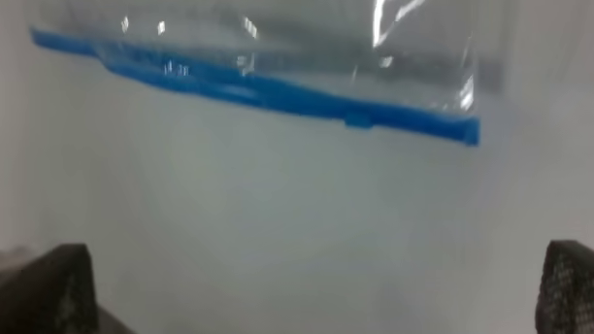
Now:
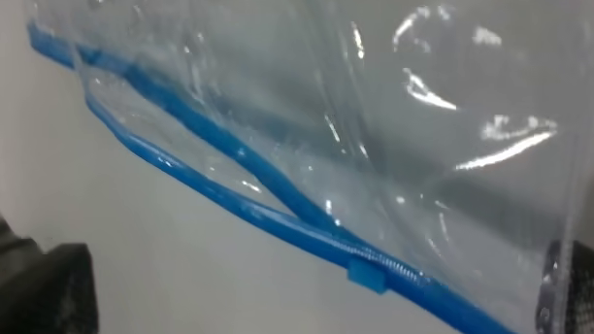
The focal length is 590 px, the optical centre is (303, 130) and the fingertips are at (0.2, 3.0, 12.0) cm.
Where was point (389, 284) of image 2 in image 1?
[373, 120]
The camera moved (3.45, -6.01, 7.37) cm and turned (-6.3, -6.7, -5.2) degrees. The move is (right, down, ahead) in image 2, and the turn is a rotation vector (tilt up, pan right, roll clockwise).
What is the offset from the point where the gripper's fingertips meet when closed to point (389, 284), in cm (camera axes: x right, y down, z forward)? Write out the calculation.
Same point in image 1: (373, 120)
Lens distortion: small
Corrected for the turn = (373, 120) rotated by (6.3, 6.7, 5.2) degrees = (449, 64)
Disparity in y = 64 - 284 = -220 px
Pixels from centre = 64 - 130 = -66 px
Depth = (focal length · move down - pixels from centre · move ahead) / disparity = (590 · (-6.01) - (-66) · 7.37) / (-220) = (-3545.9 - (-486.42)) / (-220) = -3059.48 / (-220) = 13.9 cm
Right of the camera = (x - centre x) · depth / focal length = (389 - 303) · 13.9 / 590 = 2.0 cm
Down from the camera = (y - centre y) · depth / focal length = (284 - 130) · 13.9 / 590 = 3.6 cm
Offset = (right, down, depth) - fingertips = (2.0, 3.6, 13.9) - (0.2, 3.0, 12.0) = (1.8, 0.6, 1.9) cm
Between the fingers? maybe
